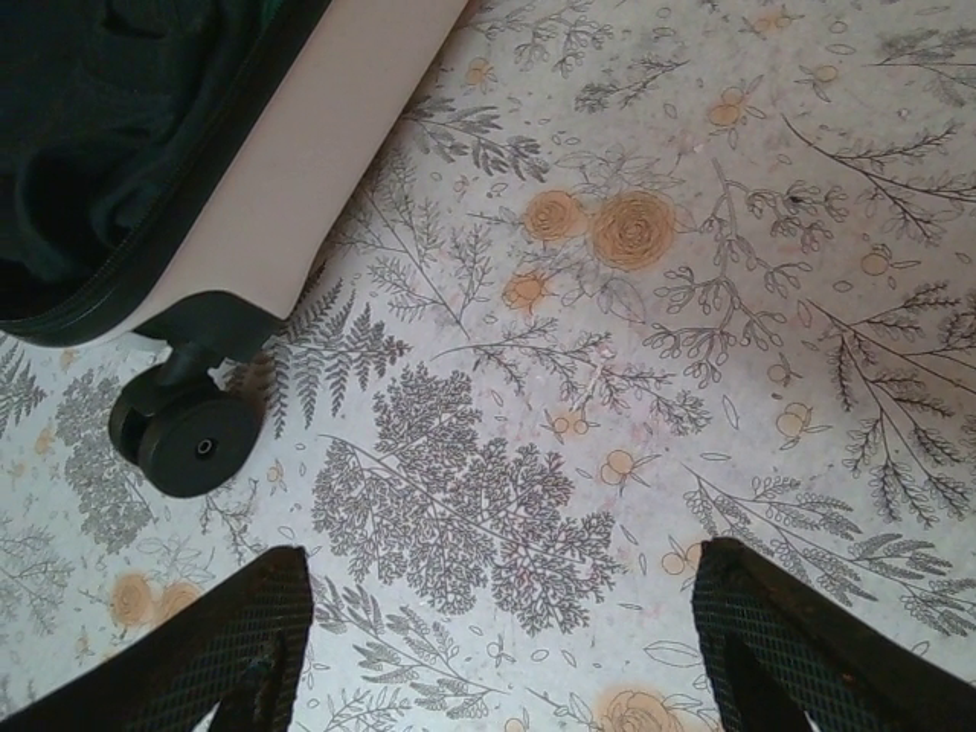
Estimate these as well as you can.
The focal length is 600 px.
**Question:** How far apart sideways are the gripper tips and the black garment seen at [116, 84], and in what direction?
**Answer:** left 15.4 cm

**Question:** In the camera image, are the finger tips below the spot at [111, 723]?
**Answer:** no

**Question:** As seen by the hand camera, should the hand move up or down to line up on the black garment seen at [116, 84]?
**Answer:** up

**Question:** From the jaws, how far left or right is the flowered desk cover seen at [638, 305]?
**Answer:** right 6.1 cm

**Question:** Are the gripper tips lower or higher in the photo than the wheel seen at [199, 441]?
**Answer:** lower

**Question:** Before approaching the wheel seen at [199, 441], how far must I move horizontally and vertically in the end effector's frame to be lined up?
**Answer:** left 14.6 cm and down 8.9 cm

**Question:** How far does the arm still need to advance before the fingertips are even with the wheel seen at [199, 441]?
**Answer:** roughly 17.1 cm

